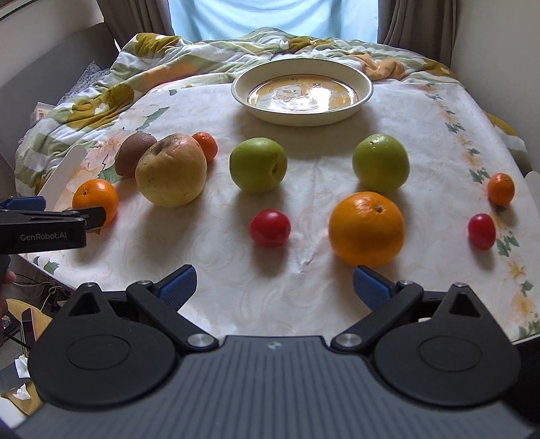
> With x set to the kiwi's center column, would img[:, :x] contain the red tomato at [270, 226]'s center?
no
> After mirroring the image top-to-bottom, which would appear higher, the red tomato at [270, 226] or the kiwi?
the red tomato
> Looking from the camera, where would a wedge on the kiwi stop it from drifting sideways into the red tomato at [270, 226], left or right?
right
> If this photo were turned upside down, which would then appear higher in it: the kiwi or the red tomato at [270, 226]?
the red tomato
